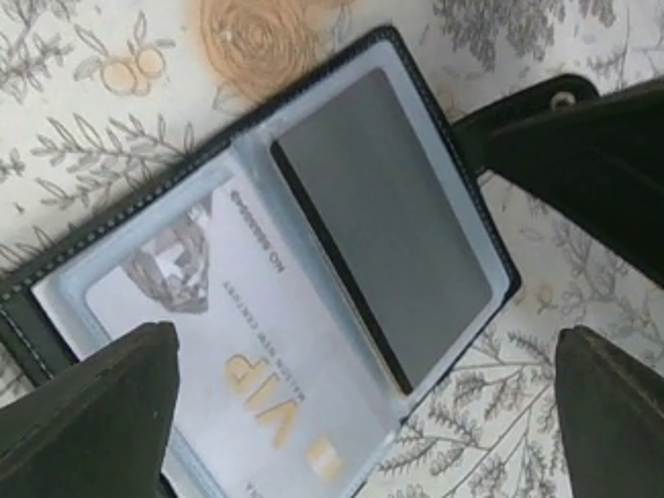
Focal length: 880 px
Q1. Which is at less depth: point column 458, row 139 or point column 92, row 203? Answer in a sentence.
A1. Out of point column 458, row 139 and point column 92, row 203, closest to the camera is point column 92, row 203.

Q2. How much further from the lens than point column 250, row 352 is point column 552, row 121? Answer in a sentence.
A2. Along the optical axis, point column 552, row 121 is offset behind point column 250, row 352 by 34 mm.

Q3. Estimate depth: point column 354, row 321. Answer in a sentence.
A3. Relative to the camera, point column 354, row 321 sits at a depth of 246 mm.

